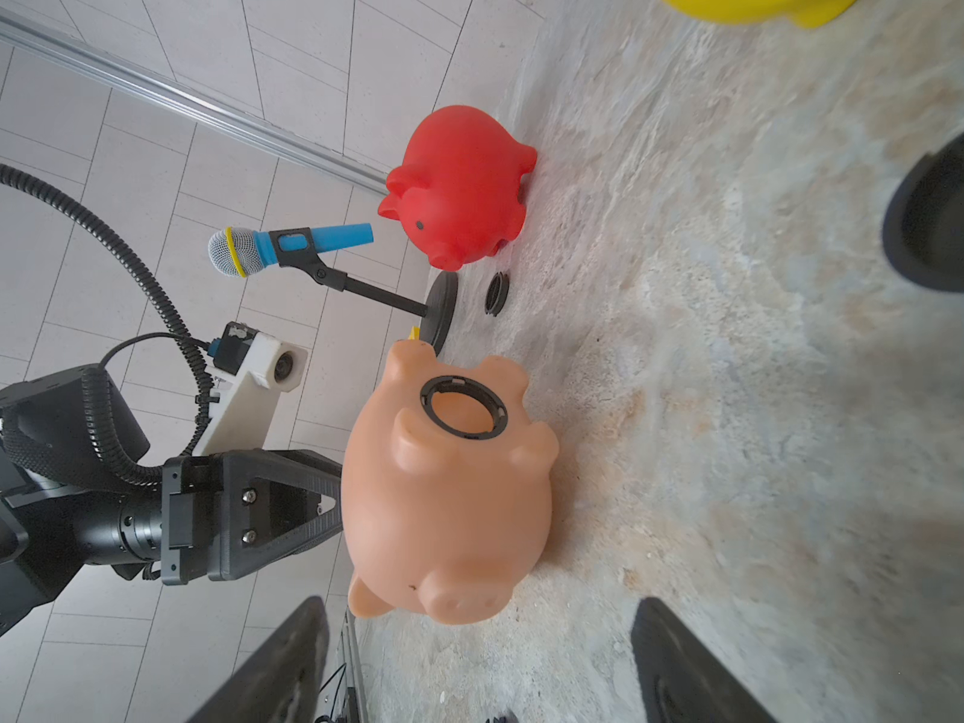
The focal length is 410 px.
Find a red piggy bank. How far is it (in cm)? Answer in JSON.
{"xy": [455, 182], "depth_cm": 31.8}
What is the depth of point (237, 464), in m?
0.232
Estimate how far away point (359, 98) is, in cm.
62.8
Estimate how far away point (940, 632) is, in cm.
7.9
